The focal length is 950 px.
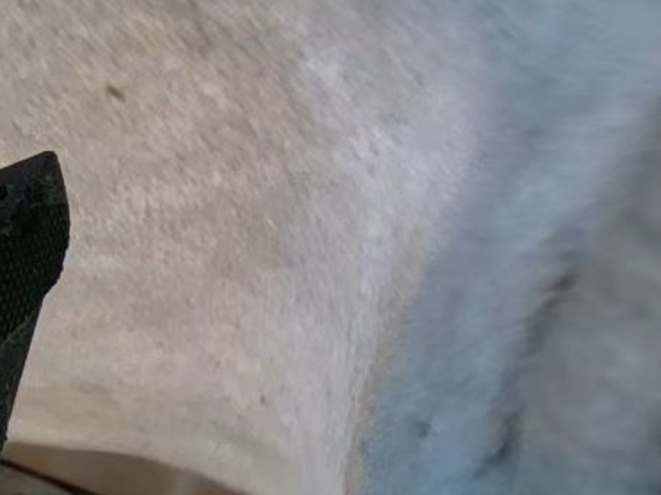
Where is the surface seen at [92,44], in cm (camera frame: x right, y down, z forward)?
(-5.4, -4.6, 21.4)

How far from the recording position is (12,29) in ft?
0.72

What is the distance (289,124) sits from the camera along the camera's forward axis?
0.22 meters

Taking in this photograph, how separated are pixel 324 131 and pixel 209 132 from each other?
1.31 inches

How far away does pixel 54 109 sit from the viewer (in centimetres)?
24.6

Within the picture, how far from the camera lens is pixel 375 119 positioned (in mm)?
199

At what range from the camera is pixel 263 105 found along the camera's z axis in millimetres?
213

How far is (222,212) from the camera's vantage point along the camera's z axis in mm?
268

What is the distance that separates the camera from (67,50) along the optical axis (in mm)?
219

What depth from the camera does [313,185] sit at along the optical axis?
0.778ft

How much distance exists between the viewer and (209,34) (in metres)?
0.20

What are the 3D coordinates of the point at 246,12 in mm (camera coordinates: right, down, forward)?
(-16, -46, 185)

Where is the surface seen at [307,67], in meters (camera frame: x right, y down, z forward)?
(-0.005, -0.037, 0.195)

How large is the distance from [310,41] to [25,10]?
0.07m
